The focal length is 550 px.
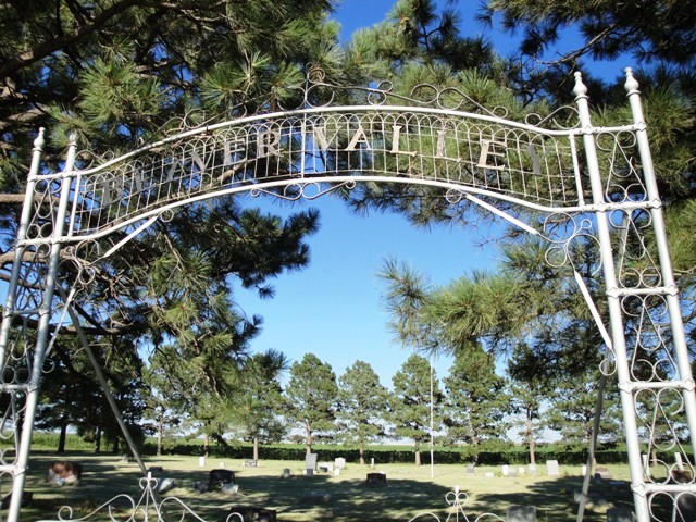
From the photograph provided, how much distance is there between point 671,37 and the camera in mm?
4770

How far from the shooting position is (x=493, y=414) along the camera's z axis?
27516 mm

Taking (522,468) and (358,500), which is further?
(522,468)

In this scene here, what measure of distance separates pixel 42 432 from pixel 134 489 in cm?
2431

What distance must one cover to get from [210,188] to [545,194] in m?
2.54

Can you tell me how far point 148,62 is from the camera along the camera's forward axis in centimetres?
514

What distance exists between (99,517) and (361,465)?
68.7 ft

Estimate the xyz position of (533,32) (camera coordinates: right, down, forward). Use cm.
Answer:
(195, -241, 584)

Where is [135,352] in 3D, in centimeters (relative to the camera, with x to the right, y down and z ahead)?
(-230, 99, 600)

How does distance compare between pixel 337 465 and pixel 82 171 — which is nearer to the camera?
pixel 82 171

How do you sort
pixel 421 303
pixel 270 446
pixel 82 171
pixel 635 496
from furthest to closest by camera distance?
pixel 270 446, pixel 421 303, pixel 82 171, pixel 635 496

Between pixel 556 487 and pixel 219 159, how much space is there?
561 inches

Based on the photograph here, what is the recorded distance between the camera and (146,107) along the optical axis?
3.94m

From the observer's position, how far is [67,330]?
5301mm

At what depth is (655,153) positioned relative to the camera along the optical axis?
149 inches

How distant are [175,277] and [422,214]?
96.3 inches

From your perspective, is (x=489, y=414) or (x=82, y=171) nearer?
(x=82, y=171)

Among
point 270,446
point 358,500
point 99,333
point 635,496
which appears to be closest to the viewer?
point 635,496

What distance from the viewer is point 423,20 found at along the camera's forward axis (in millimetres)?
6199

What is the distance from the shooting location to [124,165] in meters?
3.47

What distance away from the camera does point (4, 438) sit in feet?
9.82

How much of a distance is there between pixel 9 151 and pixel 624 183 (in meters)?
5.85

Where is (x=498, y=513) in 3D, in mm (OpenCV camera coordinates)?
(2592, 4351, 9547)
